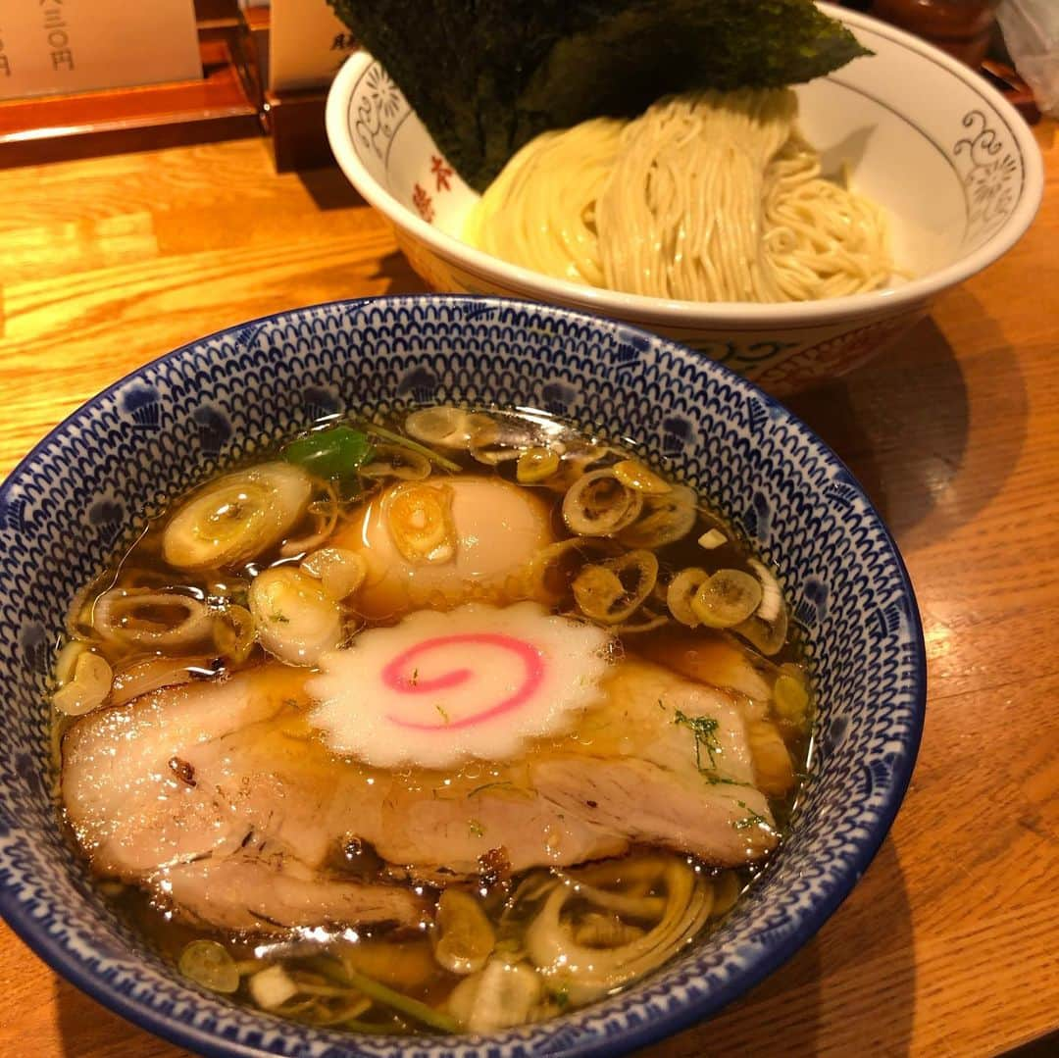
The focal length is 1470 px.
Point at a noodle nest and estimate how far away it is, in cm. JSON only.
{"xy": [687, 207], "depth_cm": 41.3}
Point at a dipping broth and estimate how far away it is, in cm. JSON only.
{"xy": [428, 725], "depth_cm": 29.5}
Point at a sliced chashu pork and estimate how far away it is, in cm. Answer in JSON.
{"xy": [306, 802], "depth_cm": 28.0}
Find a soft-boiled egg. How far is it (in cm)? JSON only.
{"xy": [445, 542], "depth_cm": 33.0}
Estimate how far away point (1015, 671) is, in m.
0.342
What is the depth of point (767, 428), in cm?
30.7
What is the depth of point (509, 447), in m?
0.349
